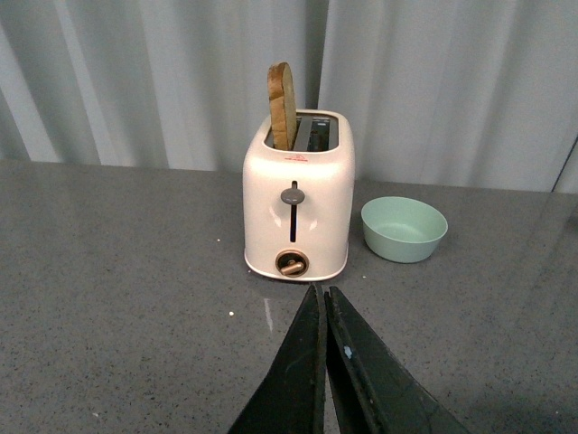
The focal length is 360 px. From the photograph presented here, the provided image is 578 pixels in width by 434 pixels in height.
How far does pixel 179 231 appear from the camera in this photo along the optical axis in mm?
550

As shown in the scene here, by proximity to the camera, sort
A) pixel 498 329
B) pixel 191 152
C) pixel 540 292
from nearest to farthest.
1. pixel 498 329
2. pixel 540 292
3. pixel 191 152

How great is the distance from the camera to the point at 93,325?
39.1 centimetres

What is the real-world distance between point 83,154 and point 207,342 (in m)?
0.592

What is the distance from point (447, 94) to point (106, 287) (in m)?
0.605

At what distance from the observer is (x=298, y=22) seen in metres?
0.559

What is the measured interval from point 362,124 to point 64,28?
53.0cm

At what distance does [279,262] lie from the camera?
42.0 centimetres

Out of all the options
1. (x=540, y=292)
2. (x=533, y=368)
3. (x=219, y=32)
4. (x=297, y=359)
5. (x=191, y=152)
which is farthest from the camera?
(x=191, y=152)

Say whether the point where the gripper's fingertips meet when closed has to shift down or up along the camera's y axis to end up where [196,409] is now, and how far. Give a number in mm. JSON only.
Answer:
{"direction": "down", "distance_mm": 142}

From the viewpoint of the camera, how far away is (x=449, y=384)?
337mm

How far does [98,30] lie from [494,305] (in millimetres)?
732

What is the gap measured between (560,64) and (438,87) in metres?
0.185

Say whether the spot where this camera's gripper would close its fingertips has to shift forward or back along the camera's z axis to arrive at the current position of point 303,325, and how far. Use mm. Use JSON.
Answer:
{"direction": "back", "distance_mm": 22}

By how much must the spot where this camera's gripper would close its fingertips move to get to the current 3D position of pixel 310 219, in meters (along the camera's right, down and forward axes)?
(0.014, -0.025, 0.287)

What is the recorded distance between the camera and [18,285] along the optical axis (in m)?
0.445

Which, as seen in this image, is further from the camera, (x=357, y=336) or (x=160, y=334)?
(x=160, y=334)

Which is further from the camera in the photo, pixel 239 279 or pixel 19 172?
pixel 19 172

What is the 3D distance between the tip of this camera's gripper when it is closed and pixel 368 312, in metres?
0.335

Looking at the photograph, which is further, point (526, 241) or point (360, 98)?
point (360, 98)

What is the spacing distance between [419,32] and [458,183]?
0.299 m

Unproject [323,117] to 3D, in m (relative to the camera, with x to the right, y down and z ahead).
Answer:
(0.051, -0.154, 0.528)

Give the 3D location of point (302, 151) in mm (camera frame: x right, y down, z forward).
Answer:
(15, -81, 412)

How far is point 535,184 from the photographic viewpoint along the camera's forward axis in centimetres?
69.0

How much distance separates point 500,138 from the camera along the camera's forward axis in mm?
648

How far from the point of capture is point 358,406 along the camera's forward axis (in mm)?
67

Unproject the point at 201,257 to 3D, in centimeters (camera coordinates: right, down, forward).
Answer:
(-12.0, 4.8, 49.8)
